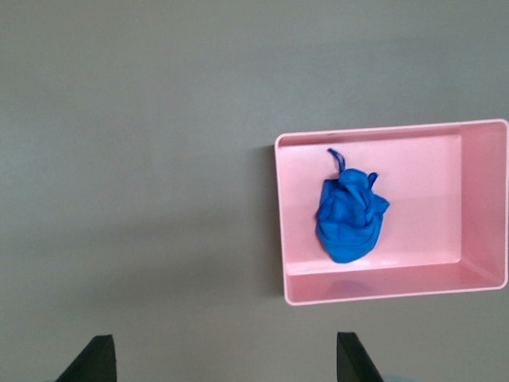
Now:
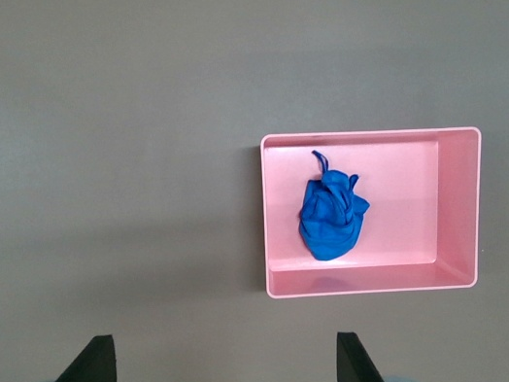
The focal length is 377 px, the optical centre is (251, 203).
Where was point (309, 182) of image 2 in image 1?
[325, 181]
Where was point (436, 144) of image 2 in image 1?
[459, 138]
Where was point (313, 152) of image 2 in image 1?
[328, 150]
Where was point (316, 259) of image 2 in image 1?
[334, 261]
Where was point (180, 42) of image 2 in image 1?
[187, 39]
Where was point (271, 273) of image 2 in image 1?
[288, 278]
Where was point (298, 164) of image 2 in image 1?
[313, 163]
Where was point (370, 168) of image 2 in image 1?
[389, 165]
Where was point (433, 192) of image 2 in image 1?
[457, 189]
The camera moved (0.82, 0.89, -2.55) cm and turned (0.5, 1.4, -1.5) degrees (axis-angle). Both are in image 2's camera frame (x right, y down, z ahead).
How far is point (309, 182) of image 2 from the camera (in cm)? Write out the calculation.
Match in image 1: (325, 181)
Lens distortion: small
Without the rotation = (325, 181) rotated by (-0.5, -1.4, 1.5) degrees = (316, 186)
Shift in x = 316 - 309 = 7 px, too small to triangulate
Depth ≈ 63.4 cm
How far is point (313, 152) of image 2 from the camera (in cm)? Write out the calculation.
Match in image 1: (328, 150)
Lens distortion: small
Without the rotation = (328, 150) rotated by (-0.5, -1.4, 1.5) degrees = (320, 155)
Shift in x = 320 - 313 = 7 px, too small to triangulate
Depth ≈ 63.2 cm
